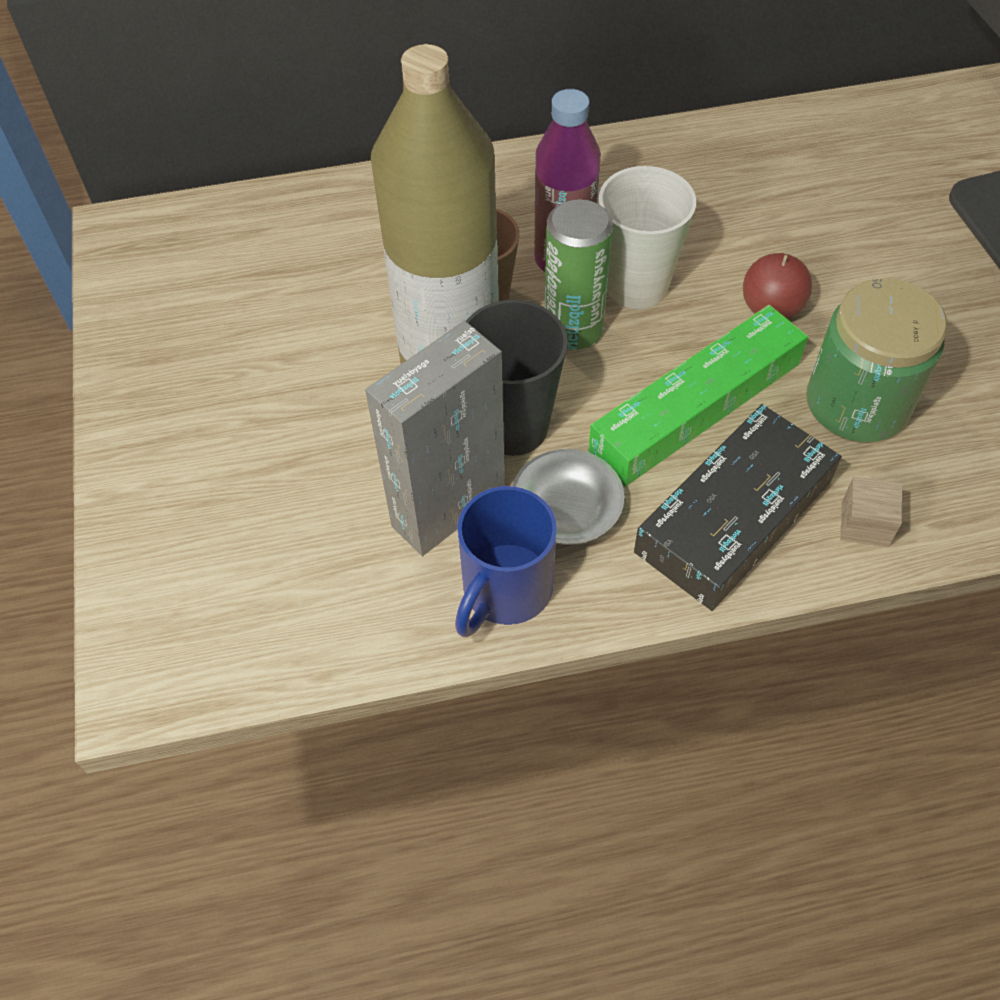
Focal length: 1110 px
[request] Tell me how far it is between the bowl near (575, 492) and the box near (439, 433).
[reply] About 0.173m apart.
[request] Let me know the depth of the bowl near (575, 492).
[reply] The bowl near (575, 492) sits about 0.903m away.
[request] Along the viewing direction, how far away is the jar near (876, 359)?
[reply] Around 0.844m.
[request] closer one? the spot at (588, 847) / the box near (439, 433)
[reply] The box near (439, 433) is nearer the lens.
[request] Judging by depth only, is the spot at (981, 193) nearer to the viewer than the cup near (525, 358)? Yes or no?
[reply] No
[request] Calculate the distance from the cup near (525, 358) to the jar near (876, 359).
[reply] approx 0.275m
